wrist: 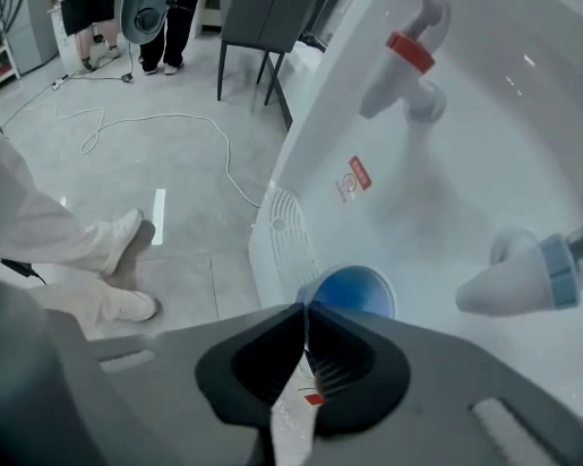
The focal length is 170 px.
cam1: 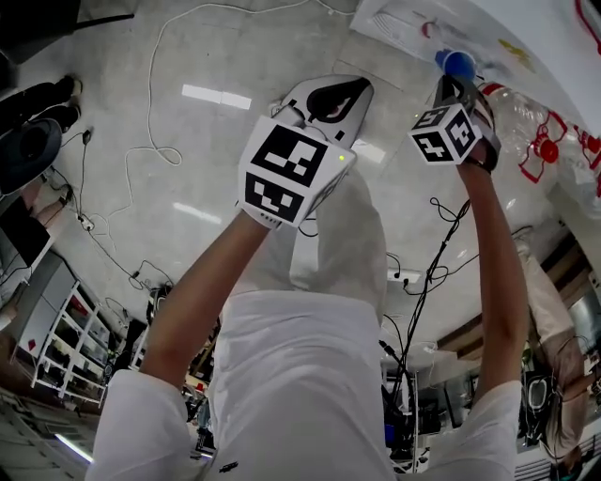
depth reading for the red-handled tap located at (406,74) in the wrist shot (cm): 7.1
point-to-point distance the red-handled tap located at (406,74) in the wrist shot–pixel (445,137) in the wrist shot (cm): 5.3
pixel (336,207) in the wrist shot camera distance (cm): 16.9
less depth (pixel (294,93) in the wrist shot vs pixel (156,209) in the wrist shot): pixel (156,209) in the wrist shot
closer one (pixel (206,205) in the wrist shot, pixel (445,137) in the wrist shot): pixel (445,137) in the wrist shot
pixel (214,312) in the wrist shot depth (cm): 53.3
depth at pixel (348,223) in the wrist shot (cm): 15.7
